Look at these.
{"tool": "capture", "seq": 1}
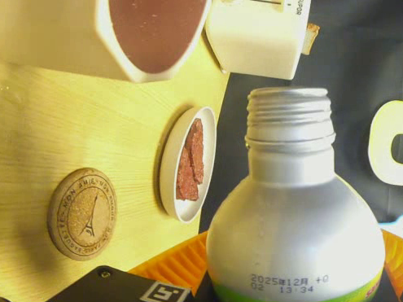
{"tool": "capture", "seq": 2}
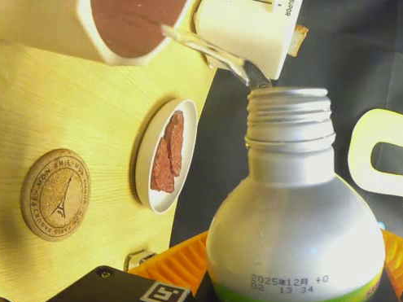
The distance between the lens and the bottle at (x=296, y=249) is 7.1 centimetres.
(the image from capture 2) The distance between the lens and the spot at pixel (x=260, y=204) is 8.2 centimetres.
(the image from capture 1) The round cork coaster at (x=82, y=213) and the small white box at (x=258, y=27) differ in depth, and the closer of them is the round cork coaster.
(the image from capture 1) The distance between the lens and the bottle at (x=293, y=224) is 7.4 centimetres.
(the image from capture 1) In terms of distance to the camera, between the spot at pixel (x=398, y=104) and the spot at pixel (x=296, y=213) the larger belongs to the spot at pixel (x=398, y=104).
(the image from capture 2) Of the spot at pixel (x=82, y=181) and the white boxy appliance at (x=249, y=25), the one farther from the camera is the white boxy appliance at (x=249, y=25).
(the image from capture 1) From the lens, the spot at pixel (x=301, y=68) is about 65.5 centimetres away.
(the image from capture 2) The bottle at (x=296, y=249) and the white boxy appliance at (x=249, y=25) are 35.0 centimetres apart.
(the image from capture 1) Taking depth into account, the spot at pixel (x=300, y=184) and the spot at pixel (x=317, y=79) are 67.2 centimetres apart.
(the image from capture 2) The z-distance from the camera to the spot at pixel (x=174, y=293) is 7.9 centimetres.
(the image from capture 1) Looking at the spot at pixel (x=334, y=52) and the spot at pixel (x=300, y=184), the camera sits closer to the spot at pixel (x=300, y=184).
